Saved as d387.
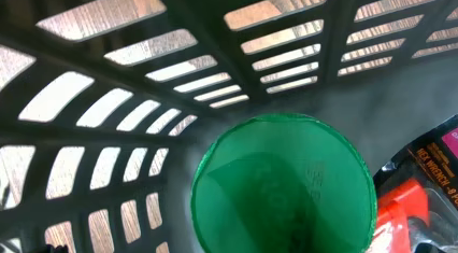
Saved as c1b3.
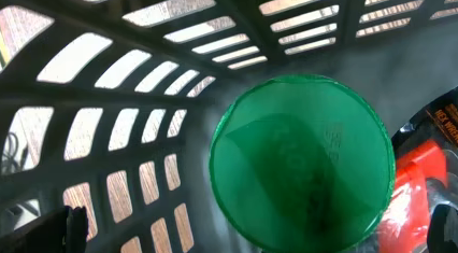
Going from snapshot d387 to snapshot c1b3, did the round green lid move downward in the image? no
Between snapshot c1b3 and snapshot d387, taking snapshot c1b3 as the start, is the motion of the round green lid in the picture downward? yes
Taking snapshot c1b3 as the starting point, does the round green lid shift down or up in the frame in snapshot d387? down
